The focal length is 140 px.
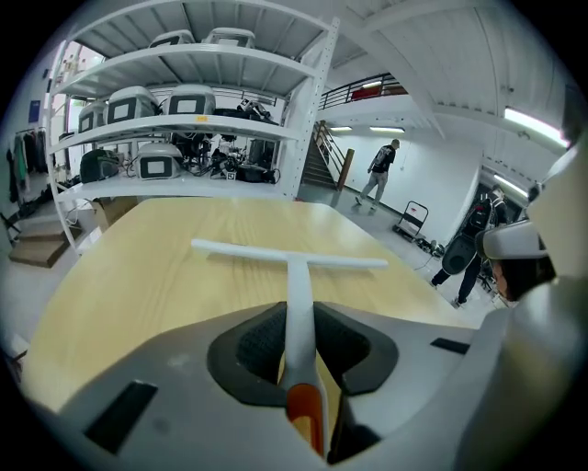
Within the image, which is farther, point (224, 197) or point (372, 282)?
point (224, 197)

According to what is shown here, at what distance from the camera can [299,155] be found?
804 millimetres

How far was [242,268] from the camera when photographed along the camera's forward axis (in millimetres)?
164

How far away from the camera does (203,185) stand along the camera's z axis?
762 mm

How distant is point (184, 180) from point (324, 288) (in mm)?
1099

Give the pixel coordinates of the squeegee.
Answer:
(296,284)

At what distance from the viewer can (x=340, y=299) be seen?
15.1cm

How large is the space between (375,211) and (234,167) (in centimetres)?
356.6

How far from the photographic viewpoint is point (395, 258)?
0.874 ft

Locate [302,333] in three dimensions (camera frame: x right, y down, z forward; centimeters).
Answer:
(0.3, 6.8, 8.5)

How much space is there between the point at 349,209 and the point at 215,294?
317.0cm

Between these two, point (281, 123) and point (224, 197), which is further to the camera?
point (281, 123)

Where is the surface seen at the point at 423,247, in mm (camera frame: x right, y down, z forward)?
(2596, 268, 2321)

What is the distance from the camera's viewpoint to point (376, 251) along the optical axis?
27.3 centimetres

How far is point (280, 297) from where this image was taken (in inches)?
5.49

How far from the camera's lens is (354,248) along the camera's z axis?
264 millimetres

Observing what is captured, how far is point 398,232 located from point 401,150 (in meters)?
2.585

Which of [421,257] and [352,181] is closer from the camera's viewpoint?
[421,257]
